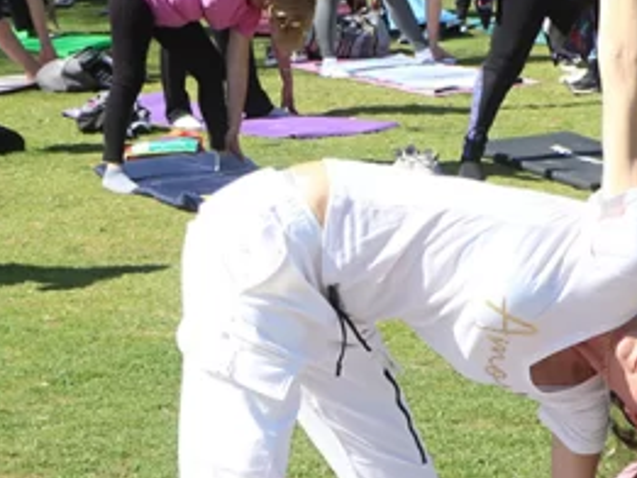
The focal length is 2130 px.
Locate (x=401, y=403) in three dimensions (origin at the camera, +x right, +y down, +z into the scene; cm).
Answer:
(15, 30, 389)

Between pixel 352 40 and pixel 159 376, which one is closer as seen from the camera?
pixel 159 376

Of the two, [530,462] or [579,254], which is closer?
[579,254]

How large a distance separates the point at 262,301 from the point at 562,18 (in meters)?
7.92

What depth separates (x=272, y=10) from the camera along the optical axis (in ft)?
33.6

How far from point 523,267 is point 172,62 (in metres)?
8.89

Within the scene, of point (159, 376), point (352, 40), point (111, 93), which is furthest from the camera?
point (352, 40)

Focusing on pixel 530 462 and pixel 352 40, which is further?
pixel 352 40

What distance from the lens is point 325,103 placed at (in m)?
14.0

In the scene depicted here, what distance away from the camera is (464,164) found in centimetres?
1106

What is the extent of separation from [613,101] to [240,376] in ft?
2.66

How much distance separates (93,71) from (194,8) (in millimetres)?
3646

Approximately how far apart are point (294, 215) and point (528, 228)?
1.34 ft

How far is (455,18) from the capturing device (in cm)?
1823

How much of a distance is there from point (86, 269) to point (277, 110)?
13.9 feet

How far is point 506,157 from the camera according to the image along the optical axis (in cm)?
1148

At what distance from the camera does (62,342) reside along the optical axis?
317 inches

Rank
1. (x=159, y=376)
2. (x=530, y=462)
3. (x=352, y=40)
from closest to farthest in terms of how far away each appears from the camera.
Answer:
(x=530, y=462), (x=159, y=376), (x=352, y=40)

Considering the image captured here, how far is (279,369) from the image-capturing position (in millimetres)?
3640

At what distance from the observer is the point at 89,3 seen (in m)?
19.5

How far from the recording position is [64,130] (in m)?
13.0

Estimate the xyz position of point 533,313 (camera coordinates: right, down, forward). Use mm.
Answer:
(369, 128, 3656)

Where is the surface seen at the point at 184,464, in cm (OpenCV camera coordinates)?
(-23, 39, 369)
